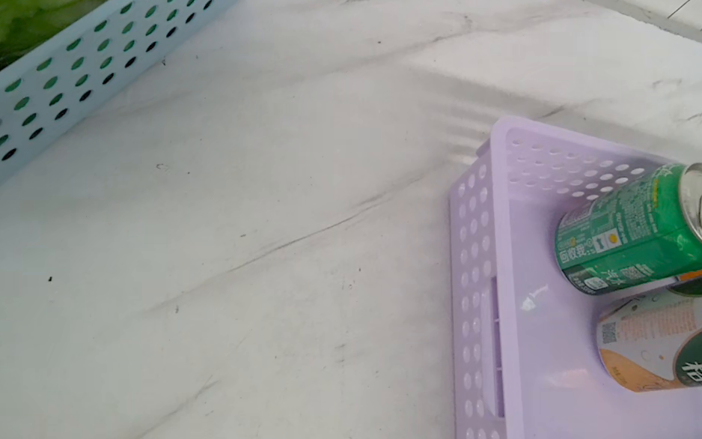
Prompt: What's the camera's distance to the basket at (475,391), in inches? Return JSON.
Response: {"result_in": 11.2}

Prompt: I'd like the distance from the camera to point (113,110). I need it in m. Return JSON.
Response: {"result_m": 0.305}

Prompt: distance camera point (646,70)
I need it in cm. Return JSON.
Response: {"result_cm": 47.9}

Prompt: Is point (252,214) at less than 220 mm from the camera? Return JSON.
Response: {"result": false}

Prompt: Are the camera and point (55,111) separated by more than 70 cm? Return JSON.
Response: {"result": false}

